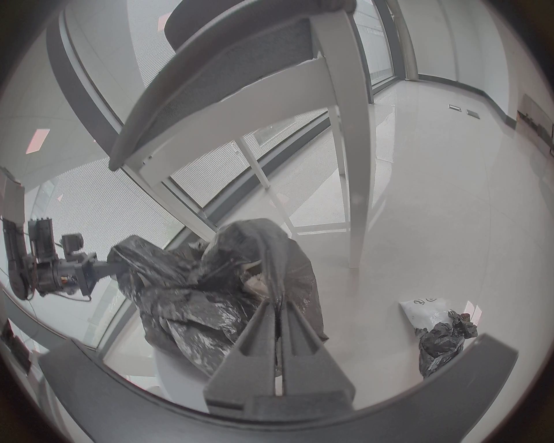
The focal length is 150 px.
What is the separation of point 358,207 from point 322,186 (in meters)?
0.392

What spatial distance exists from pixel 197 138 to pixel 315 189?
0.470 meters

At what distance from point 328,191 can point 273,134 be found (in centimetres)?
47.1

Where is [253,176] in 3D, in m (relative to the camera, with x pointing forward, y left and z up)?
(0.680, 0.109, 0.212)

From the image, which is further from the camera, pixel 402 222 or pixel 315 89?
pixel 402 222

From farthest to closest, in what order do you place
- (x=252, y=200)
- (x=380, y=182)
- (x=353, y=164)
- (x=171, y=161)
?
(x=252, y=200), (x=380, y=182), (x=171, y=161), (x=353, y=164)

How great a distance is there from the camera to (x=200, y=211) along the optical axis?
2.224 feet

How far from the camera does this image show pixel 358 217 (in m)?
0.192

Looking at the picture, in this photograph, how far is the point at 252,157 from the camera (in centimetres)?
55.4

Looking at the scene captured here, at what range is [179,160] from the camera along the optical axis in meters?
0.168

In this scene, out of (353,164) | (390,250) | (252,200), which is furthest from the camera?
(252,200)

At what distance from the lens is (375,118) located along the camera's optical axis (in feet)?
2.356

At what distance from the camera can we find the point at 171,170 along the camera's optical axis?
18.1cm

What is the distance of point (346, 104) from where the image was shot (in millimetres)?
93

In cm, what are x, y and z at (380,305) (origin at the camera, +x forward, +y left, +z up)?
(27.0, -23.6, -18.9)

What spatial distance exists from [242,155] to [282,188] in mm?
283

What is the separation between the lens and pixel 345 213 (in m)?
0.447

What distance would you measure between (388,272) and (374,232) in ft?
0.376

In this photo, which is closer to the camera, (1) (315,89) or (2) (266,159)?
(1) (315,89)

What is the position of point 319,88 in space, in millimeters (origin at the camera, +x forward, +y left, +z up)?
(88, -33, 103)

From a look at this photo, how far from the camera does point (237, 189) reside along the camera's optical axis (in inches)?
25.98

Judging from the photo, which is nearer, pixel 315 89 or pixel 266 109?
pixel 315 89

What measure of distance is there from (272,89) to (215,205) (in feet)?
2.043
